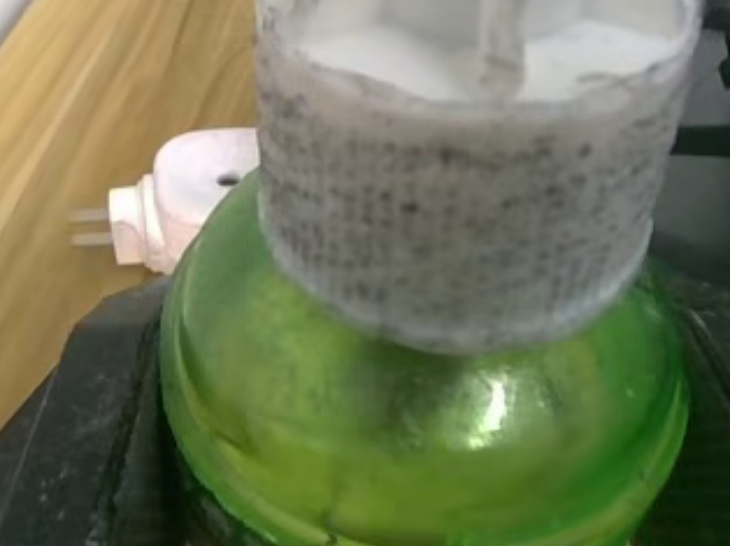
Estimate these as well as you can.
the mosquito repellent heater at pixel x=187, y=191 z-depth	33 cm
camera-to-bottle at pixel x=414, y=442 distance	6 cm
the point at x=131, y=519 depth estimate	6 cm
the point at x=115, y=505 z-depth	6 cm
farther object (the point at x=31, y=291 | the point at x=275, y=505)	the point at x=31, y=291
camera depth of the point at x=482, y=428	6 cm
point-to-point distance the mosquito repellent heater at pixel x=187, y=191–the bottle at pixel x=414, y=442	28 cm
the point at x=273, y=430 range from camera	6 cm
